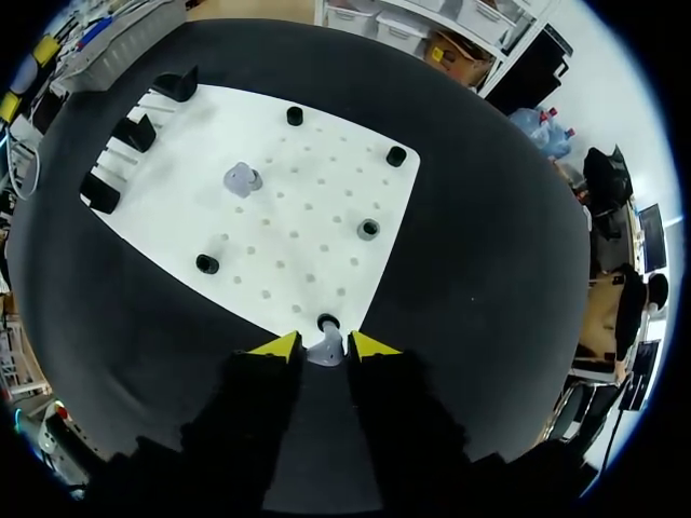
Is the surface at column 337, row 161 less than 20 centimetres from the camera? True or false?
True
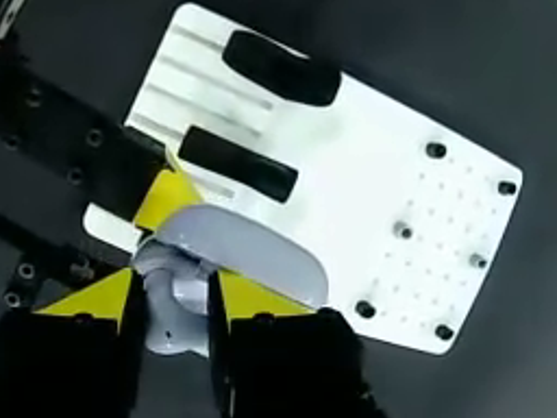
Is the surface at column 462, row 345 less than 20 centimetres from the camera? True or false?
False
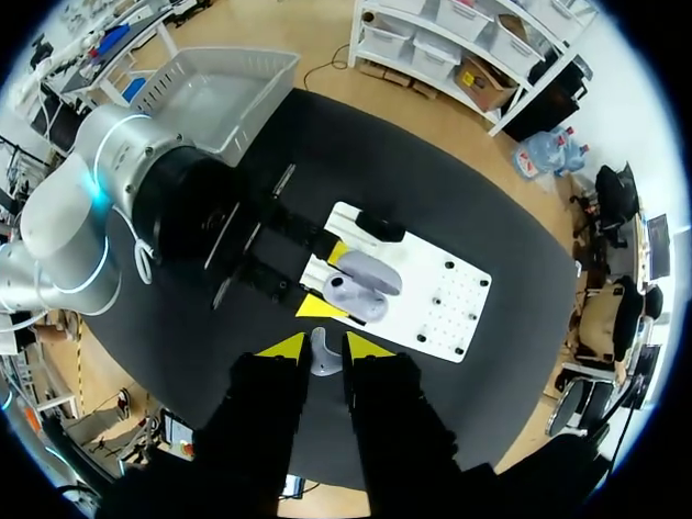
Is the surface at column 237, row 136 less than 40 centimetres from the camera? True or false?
True
